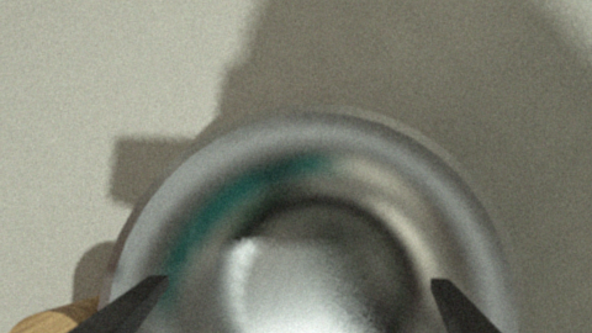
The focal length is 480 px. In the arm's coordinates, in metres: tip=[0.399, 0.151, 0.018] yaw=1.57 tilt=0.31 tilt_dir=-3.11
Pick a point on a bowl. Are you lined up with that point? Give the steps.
Bowl: pixel (307, 297)
Where the gripper would land: (305, 275)
Offset right in the image ≈ 0.001 m
Offset up in the image ≈ -0.008 m
Image right, in the arm's axes = (cos(yaw), sin(yaw)) = (cos(1.57), sin(1.57)) = (0.001, 1.000)
Image up, in the arm's axes = (-sin(yaw), cos(yaw)) = (-1.000, 0.001)
Move = offset right × image right + offset up × image up = 0.001 × (0.001, 1.000) + (-0.008) × (-1.000, 0.001) = (0.008, 0.001) m
New position = tip + move = (0.399, 0.151) + (0.008, 0.001) = (0.407, 0.152) m
Distance to move = √(0.008² + 0.001²) = 0.008 m
Lined up (within 0.02 m)? 0.008 < 0.02, so yes
